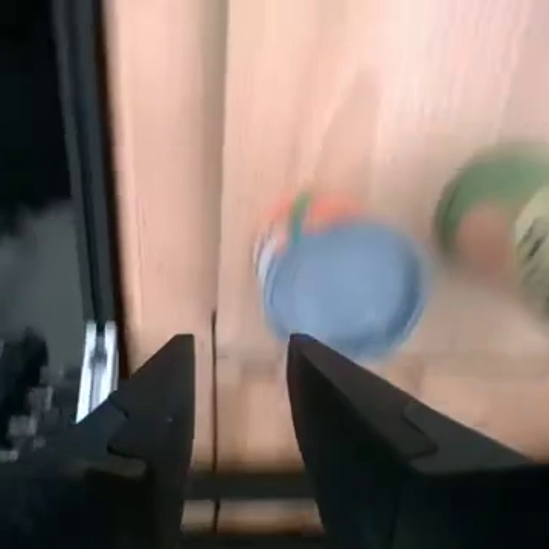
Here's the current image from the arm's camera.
1. How far apart are the fingertips and the labelled tomato can at <342, 273>?
a: 0.13 metres
b: 0.06 metres
c: 0.09 metres
c: 0.09 metres
